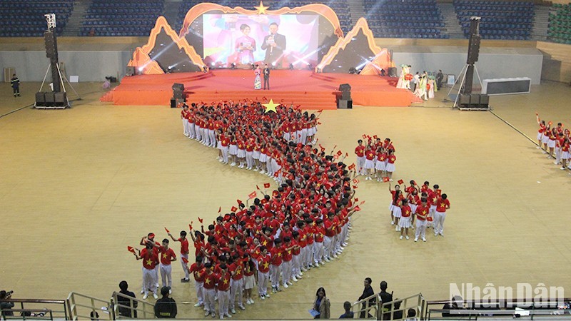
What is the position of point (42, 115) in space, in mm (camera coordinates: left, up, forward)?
(10917, 2036, 27016)

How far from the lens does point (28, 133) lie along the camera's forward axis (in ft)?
78.4

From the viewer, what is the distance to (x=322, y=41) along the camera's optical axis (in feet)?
110

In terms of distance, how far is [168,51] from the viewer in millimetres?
32906

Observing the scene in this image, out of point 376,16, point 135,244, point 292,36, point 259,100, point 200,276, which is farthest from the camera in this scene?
point 376,16

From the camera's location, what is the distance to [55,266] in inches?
521

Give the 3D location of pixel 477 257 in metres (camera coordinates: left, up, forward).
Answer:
(-4.40, -2.24, 13.82)

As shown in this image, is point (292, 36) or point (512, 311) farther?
point (292, 36)

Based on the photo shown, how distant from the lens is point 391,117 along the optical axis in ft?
88.8

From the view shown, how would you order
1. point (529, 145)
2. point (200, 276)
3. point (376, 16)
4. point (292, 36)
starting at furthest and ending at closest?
point (376, 16), point (292, 36), point (529, 145), point (200, 276)

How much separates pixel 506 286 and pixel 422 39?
89.7ft

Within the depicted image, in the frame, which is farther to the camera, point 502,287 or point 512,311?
point 502,287

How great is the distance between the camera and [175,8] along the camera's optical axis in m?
41.2

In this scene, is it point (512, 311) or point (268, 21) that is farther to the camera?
point (268, 21)

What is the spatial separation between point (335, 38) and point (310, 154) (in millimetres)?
17608

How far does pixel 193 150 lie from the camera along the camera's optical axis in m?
21.7

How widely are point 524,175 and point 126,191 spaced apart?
12.5m

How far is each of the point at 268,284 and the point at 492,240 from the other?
581 centimetres

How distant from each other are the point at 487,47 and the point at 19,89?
2766 cm

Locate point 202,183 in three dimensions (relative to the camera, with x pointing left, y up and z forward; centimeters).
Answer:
(255, -71, 1842)

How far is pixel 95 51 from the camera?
35.6m

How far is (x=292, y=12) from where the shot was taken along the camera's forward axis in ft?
108

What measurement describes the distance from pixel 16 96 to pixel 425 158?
2164 centimetres
